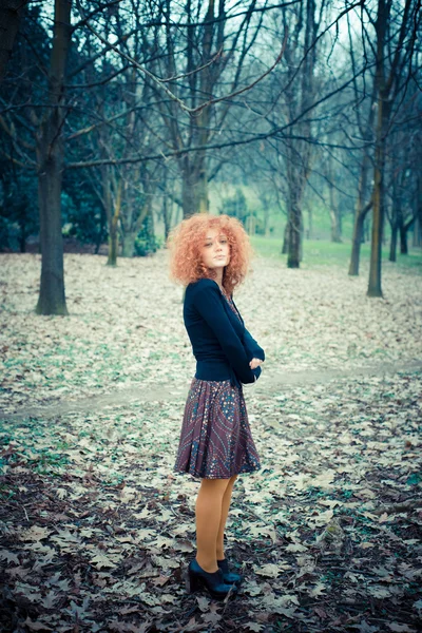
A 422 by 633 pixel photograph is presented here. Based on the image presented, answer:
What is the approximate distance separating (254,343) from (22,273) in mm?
15544

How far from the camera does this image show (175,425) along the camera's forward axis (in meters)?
5.86

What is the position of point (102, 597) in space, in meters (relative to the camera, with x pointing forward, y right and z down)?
(2.96, -0.60, 1.57)

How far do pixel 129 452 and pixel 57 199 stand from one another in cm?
709

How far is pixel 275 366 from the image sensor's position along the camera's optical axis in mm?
8469

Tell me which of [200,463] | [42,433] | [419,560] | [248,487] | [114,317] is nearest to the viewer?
[200,463]

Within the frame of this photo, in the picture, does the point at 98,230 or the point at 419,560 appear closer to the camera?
the point at 419,560

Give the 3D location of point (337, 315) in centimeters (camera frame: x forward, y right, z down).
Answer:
(1295, 308, -1)

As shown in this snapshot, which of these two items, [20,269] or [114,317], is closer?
[114,317]

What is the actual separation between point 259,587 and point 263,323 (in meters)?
8.82

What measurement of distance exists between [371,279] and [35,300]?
9.60 metres

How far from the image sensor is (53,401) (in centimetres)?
645

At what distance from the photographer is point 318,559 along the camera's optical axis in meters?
3.40

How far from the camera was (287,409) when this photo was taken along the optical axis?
21.0ft

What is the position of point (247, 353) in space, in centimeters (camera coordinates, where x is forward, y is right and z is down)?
(293, 20, 21)

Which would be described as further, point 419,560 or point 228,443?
point 419,560

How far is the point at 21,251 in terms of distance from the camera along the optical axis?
24.1 meters

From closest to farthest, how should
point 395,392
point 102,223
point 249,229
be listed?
1. point 395,392
2. point 102,223
3. point 249,229

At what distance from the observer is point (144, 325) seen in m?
11.0

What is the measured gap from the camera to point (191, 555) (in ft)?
11.4

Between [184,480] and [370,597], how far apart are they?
1.99 metres

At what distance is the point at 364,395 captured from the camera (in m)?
7.03

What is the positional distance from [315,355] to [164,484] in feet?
17.6
